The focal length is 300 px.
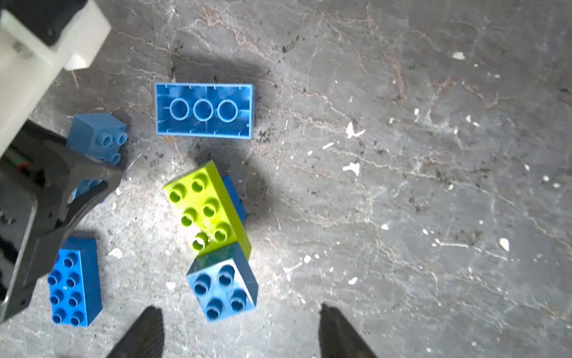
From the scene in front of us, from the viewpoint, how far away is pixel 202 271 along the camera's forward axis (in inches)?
6.78

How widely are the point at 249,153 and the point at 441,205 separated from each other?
5.36 inches

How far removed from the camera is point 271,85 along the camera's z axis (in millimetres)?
200

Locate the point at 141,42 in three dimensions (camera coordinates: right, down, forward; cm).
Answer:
(-10.3, -9.0, 19.2)

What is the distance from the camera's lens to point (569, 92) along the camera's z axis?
0.20m

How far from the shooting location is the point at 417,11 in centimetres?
18.9

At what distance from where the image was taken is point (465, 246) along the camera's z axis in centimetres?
23.0

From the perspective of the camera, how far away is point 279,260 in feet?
0.77

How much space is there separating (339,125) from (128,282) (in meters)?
0.21

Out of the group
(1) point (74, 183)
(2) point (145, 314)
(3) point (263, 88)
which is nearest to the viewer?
(2) point (145, 314)

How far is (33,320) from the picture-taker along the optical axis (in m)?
0.25

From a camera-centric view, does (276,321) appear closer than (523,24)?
No

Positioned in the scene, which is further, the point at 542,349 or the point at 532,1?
the point at 542,349

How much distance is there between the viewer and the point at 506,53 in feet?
0.64

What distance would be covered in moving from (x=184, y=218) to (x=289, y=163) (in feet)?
0.27

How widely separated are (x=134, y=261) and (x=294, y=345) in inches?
5.70

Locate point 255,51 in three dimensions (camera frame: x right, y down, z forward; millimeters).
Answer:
(-22, -81, 194)

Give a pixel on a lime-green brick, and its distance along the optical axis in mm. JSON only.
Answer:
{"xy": [203, 206], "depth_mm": 180}
